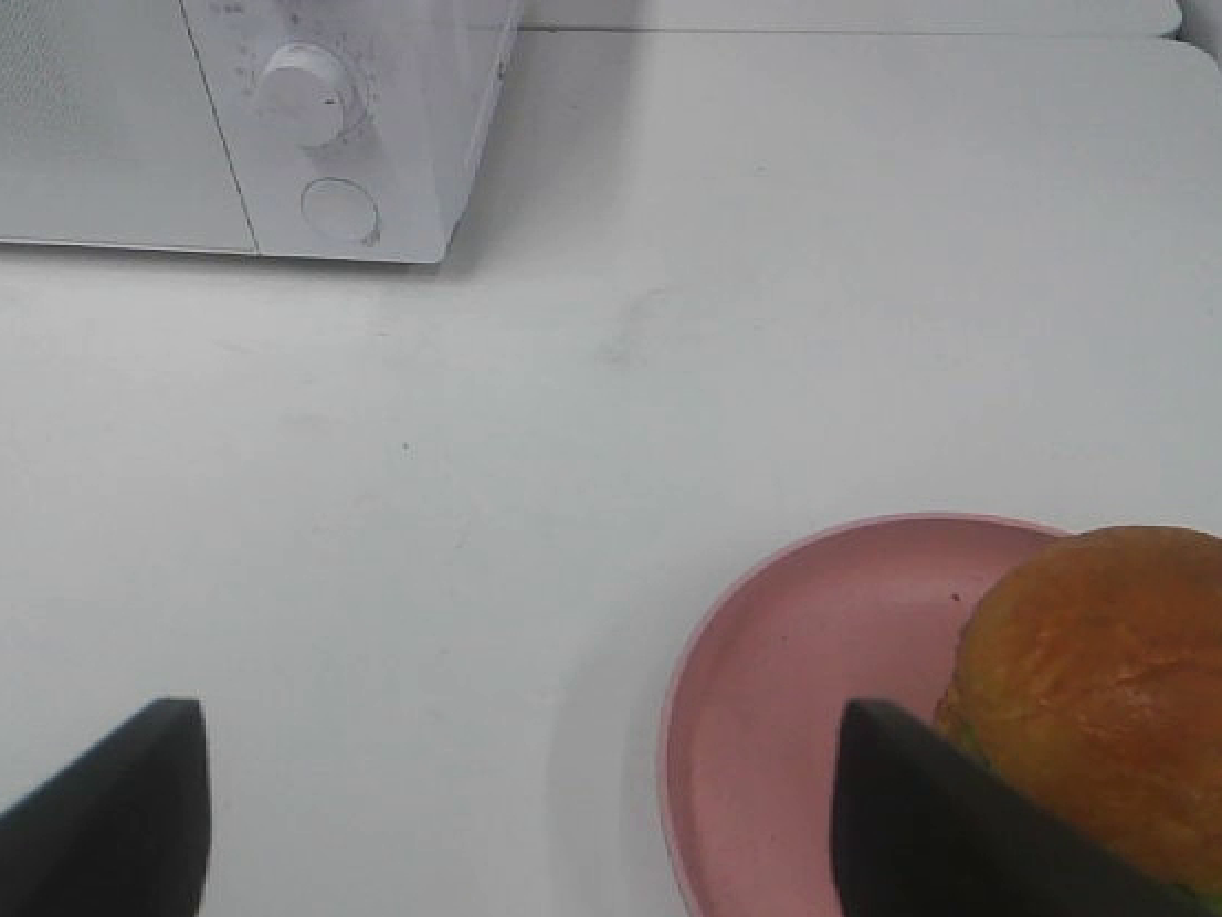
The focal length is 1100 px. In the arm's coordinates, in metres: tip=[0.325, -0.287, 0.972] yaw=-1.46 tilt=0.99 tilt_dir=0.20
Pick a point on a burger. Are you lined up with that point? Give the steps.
Burger: pixel (1110, 697)
Going straight down, the gripper lands: below the picture
Error right in the picture ≈ 0.132 m
Error up in the picture ≈ 0.073 m
Picture right, in the arm's axes = (cos(yaw), sin(yaw)) = (cos(-1.46), sin(-1.46)) = (0.111, -0.994)
Picture up, in the arm's axes = (-sin(yaw), cos(yaw)) = (0.994, 0.111)
Move = error right × picture right + error up × picture up = 0.132 × (0.111, -0.994) + 0.073 × (0.994, 0.111) = (0.087, -0.123) m
New position = tip + move = (0.325, -0.287) + (0.087, -0.123) = (0.412, -0.410) m
Distance to move = √(0.087² + (-0.123)²) = 0.151 m
Lined up (within 0.02 m)? 0.151 ≥ 0.02, so no
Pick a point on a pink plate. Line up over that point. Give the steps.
Pink plate: pixel (789, 705)
Going straight down, the gripper lands: below the picture
Error right in the picture ≈ 0.067 m
Error up in the picture ≈ 0.110 m
Picture right, in the arm's axes = (cos(yaw), sin(yaw)) = (cos(-1.46), sin(-1.46)) = (0.111, -0.994)
Picture up, in the arm's axes = (-sin(yaw), cos(yaw)) = (0.994, 0.111)
Move = error right × picture right + error up × picture up = 0.067 × (0.111, -0.994) + 0.110 × (0.994, 0.111) = (0.117, -0.054) m
New position = tip + move = (0.325, -0.287) + (0.117, -0.054) = (0.442, -0.341) m
Distance to move = √(0.117² + (-0.054)²) = 0.129 m
Lined up before moving (within 0.02 m)? 0.129 ≥ 0.02, so no
